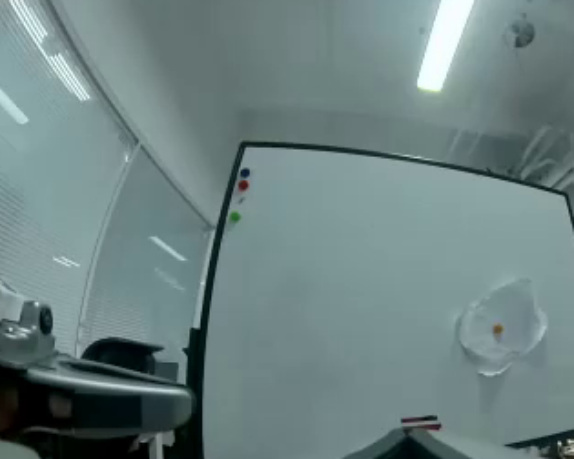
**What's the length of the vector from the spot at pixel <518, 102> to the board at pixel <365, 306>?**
The distance is about 2.87 meters.

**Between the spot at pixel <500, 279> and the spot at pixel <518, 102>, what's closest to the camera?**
The nearer one is the spot at pixel <500, 279>.

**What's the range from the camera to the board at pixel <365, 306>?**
Roughly 0.65 meters.

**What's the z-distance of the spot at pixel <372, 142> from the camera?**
Depth: 3.19 meters.

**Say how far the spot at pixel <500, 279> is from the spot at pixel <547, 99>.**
About 2.67 meters.

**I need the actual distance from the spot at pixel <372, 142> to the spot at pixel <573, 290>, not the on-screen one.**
It's about 2.90 meters.

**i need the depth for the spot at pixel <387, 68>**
I'd say 2.47 meters.

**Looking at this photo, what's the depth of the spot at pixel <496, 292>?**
0.60 meters from the camera.

